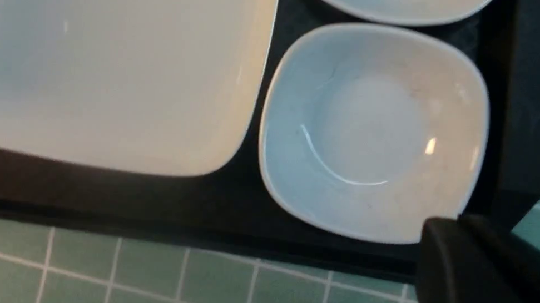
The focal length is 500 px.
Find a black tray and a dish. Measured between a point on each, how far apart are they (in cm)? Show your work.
Black tray: pixel (212, 211), depth ≈ 33.6 cm
Dish: pixel (373, 146), depth ≈ 32.5 cm
Gap across the image ≈ 11.4 cm
Depth gap = 33.6 - 32.5 = 1.1 cm
Straight-line distance = √(gap across the image² + depth gap²) = √(11.4² + 1.1²) = 11.5 cm
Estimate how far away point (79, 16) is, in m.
0.350
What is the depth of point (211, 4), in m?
0.339
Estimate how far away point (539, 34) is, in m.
0.293
